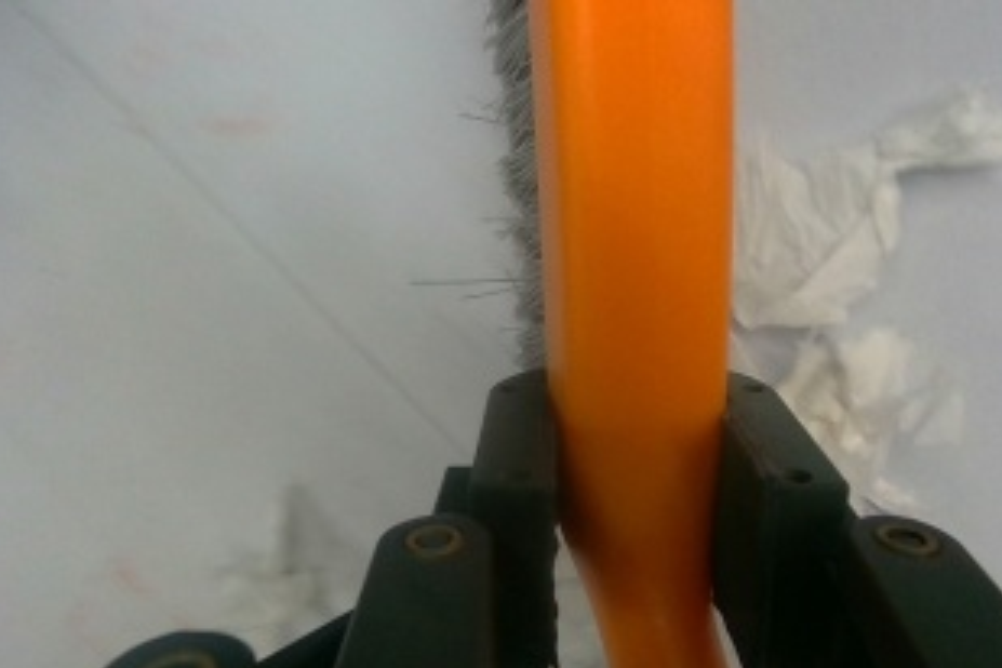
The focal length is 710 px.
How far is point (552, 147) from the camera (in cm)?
8.7
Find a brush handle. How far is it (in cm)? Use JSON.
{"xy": [627, 56], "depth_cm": 7.9}
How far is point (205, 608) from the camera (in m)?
0.190
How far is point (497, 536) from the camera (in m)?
0.076
